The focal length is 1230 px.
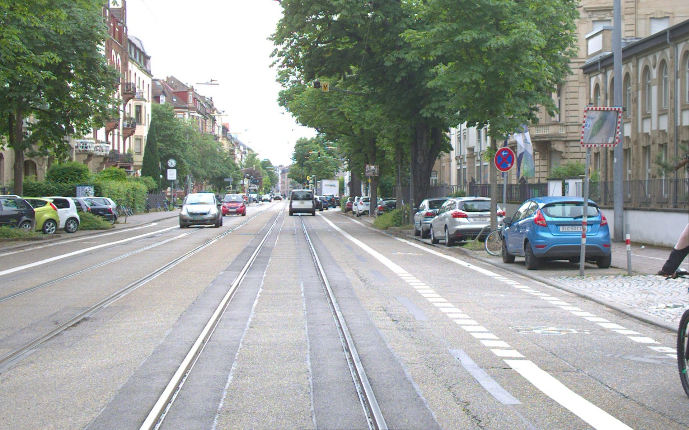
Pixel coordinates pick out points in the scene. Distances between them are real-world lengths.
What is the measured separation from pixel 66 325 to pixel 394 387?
5662 millimetres

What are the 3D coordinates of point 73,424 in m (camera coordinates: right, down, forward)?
(-1.74, 1.37, 7.93)

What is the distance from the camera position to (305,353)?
1140cm

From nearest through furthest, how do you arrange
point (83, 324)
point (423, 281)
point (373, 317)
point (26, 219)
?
point (83, 324)
point (373, 317)
point (423, 281)
point (26, 219)

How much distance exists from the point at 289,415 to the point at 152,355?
126 inches

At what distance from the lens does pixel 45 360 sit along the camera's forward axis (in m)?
10.9

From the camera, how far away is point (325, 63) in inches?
2120

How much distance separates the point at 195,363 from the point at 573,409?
3525 mm

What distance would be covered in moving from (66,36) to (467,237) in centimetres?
1938

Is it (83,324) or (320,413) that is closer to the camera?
(320,413)

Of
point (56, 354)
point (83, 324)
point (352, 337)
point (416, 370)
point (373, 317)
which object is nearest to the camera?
point (416, 370)

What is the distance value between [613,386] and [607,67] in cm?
5340

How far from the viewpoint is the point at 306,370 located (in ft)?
34.0

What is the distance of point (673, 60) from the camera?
51.6 metres

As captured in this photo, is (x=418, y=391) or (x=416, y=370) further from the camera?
(x=416, y=370)

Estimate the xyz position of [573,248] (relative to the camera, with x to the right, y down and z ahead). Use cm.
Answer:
(453, 73, 2402)

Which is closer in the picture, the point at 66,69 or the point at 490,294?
the point at 490,294

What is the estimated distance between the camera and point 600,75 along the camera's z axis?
63.5 metres

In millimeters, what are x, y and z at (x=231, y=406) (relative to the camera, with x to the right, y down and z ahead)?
(-782, 1377, 8692)

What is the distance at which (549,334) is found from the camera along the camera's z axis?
44.8 feet

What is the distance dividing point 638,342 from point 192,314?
5301mm

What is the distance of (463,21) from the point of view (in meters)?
33.3

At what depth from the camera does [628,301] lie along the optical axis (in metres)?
18.3
